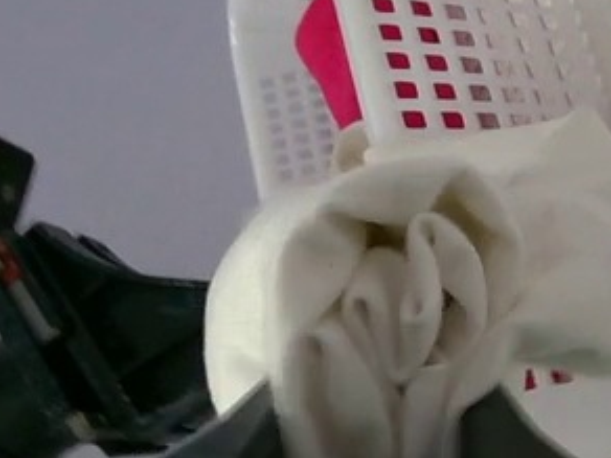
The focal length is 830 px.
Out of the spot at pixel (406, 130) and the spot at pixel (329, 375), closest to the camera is the spot at pixel (329, 375).
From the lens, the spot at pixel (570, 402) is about 23.1 cm away.
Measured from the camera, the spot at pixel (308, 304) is 12.6 cm away.
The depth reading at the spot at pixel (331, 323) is 12.6 cm.
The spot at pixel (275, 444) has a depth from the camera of 10.4 cm.
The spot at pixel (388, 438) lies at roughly 11.7 cm from the camera.
